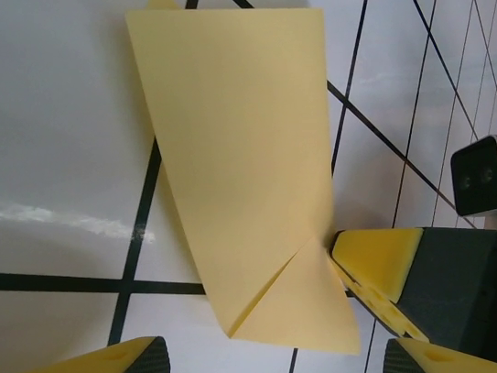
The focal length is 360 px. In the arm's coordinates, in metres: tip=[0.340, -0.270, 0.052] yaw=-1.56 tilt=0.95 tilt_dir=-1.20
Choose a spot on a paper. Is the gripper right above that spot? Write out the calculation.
Paper: pixel (232, 78)
Where the gripper would land: (174, 312)
Gap right in the picture ≈ 0.024 m
Gap up in the picture ≈ 0.077 m
Picture right, in the arm's axes = (cos(yaw), sin(yaw)) = (cos(-1.56), sin(-1.56)) = (0.011, -1.000)
Picture up, in the arm's axes = (-sin(yaw), cos(yaw)) = (1.000, 0.011)
Move = gap right · picture right + gap up · picture up = 0.024 · (0.011, -1.000) + 0.077 · (1.000, 0.011) = (0.077, -0.023) m
New position = tip + move = (0.340, -0.270) + (0.077, -0.023) = (0.417, -0.293) m
Length of the move = √(0.077² + (-0.023)²) = 0.080 m
Lined up (within 0.02 m)? 0.080 ≥ 0.02, so no
